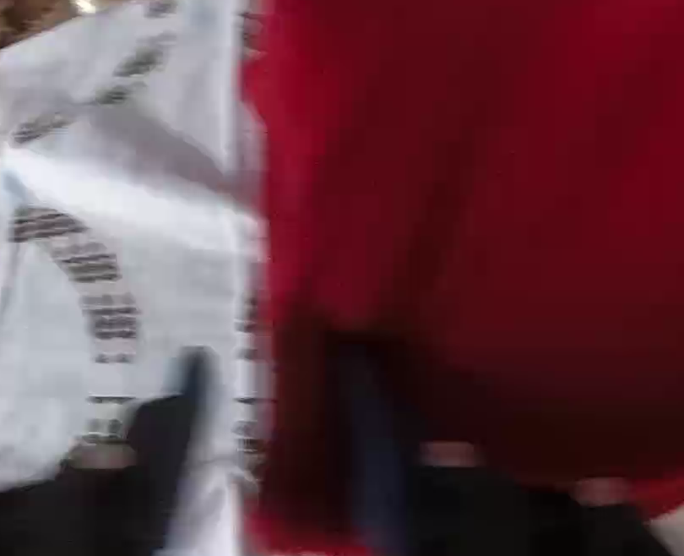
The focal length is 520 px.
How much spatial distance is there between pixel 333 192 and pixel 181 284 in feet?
0.288

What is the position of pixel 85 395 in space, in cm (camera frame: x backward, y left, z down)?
(-17.4, 9.4, 4.6)

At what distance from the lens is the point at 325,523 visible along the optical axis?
10.3 centimetres

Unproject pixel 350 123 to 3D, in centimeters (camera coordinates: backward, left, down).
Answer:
(-13.1, -0.3, -4.0)

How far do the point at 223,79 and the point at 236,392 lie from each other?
5.85 inches

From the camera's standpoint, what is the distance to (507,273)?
12.6 centimetres

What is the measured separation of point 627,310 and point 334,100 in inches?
3.79

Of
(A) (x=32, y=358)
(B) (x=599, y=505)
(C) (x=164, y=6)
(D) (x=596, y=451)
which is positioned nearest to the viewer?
(B) (x=599, y=505)

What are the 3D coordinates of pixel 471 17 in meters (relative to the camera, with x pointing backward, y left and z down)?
(-0.137, -0.041, -0.076)

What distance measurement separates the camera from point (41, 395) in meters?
0.175

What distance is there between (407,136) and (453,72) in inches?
0.98

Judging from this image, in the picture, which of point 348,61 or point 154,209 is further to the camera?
point 154,209

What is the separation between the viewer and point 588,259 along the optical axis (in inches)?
4.97

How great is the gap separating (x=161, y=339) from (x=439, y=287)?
107 mm

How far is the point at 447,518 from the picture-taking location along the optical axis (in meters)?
0.075

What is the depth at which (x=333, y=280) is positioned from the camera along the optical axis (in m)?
0.125

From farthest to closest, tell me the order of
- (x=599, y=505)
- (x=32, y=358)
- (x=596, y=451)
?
(x=32, y=358)
(x=596, y=451)
(x=599, y=505)

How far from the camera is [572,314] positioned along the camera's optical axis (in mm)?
123

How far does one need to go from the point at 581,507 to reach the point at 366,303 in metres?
0.069

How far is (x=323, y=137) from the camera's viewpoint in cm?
13.1

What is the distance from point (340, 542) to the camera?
0.103 metres

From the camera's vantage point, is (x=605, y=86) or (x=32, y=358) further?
(x=32, y=358)

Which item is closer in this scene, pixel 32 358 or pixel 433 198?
pixel 433 198
